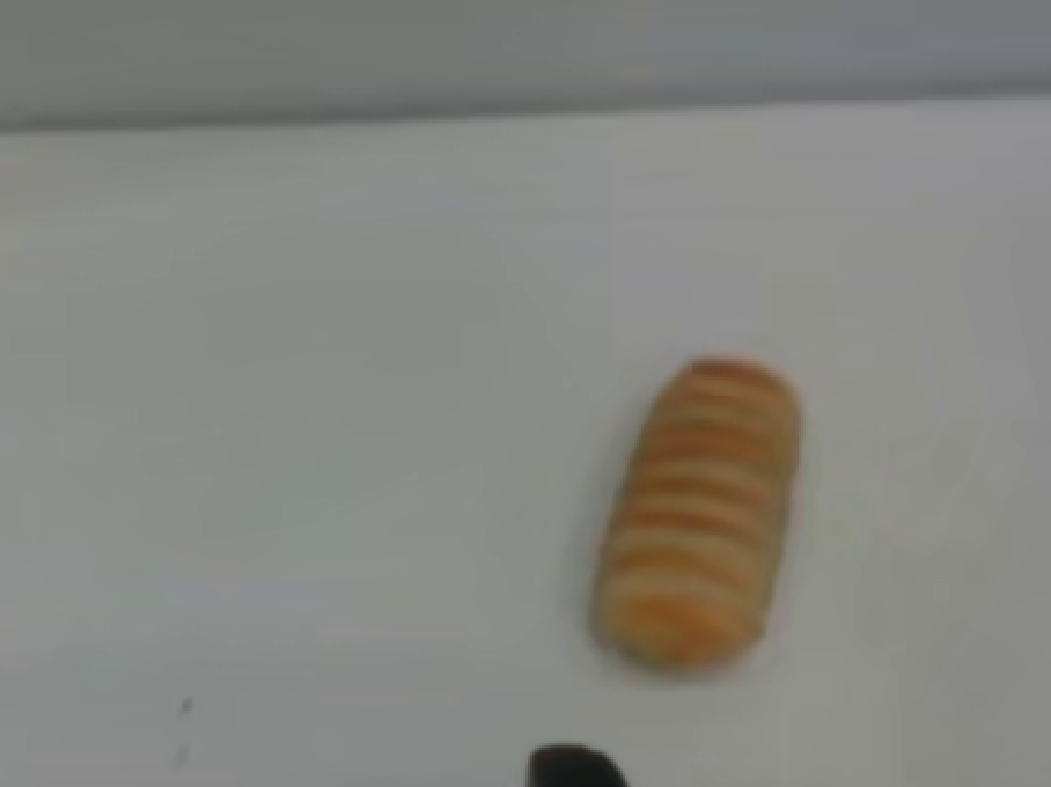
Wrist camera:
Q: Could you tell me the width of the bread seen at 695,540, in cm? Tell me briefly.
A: The width across the bread seen at 695,540 works out to 6.3 cm.
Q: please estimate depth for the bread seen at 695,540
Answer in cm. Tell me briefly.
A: The camera is separated from the bread seen at 695,540 by 53.4 cm.
